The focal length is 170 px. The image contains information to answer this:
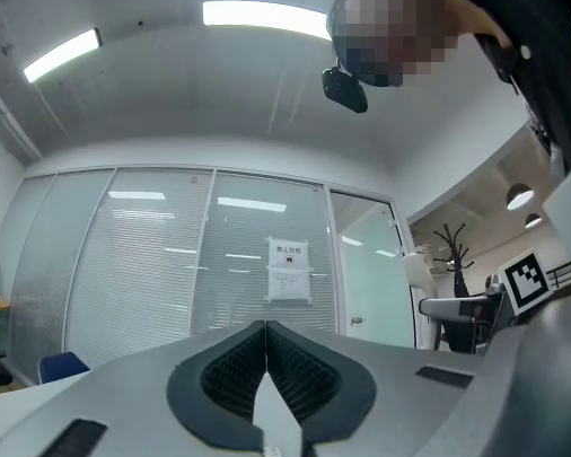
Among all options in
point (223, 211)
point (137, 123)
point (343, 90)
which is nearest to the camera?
point (343, 90)

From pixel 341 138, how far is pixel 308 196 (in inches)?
49.41

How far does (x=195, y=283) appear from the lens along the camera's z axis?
40.50 inches

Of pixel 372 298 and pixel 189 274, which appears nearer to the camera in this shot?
pixel 189 274

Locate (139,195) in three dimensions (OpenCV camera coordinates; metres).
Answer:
(-1.270, -0.310, 1.178)

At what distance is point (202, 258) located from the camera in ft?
3.652

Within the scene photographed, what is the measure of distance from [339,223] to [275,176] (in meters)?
0.753

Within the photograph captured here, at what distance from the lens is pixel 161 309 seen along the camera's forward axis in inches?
35.07

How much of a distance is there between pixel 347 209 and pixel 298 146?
907 millimetres

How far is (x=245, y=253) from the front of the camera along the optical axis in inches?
47.92

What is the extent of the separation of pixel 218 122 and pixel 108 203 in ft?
4.888

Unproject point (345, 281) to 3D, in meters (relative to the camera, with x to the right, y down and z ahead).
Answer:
(0.522, 0.448, 1.394)

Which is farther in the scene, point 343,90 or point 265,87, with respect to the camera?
point 265,87

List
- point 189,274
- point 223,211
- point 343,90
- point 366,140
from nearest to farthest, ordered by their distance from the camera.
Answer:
point 343,90 → point 189,274 → point 223,211 → point 366,140

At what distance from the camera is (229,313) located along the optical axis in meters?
1.012

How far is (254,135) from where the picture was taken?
5.909 feet

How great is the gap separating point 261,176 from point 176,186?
30.55 inches

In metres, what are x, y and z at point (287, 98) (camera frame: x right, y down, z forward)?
(0.056, -1.657, 1.908)

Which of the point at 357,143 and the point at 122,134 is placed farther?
the point at 357,143

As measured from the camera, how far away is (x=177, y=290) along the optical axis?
977 mm

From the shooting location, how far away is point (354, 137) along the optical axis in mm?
2310

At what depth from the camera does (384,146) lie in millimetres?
2435

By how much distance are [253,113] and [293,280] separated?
210.7 cm
